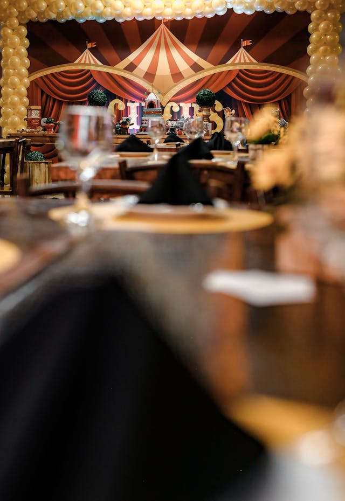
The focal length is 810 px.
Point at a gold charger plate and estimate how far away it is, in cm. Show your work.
Position in the image: (169, 222)
Opposite edges: (48, 213), (271, 222)
Span in the image = √((271 - 48)² + (222 - 213)²) = 223 px
True span ≈ 33.2 cm
Depth = focal length × true span / span in the image = 810 × 33.2 / 223 = 120.6 cm
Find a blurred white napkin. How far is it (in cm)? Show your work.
Position in the image: (262, 286)
Opposite edges: (204, 281), (315, 292)
Span in the image = √((315 - 204)² + (292 - 281)²) = 112 px
True span ≈ 12.0 cm
Depth = focal length × true span / span in the image = 810 × 12.0 / 112 = 86.8 cm
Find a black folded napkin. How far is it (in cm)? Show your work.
Position in the image: (176, 185)
Opposite edges: (141, 195), (198, 180)
Span in the image = √((198 - 141)² + (195 - 180)²) = 59 px
True span ≈ 9.2 cm
Depth = focal length × true span / span in the image = 810 × 9.2 / 59 = 126.3 cm
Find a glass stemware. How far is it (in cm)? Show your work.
Position in the image: (84, 151)
Opposite edges: (80, 225), (87, 106)
Span in the image = √((87 - 80)² + (225 - 106)²) = 119 px
True span ≈ 17.9 cm
Depth = focal length × true span / span in the image = 810 × 17.9 / 119 = 121.8 cm
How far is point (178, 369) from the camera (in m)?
0.767
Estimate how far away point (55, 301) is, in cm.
85.2
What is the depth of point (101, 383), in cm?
80.2
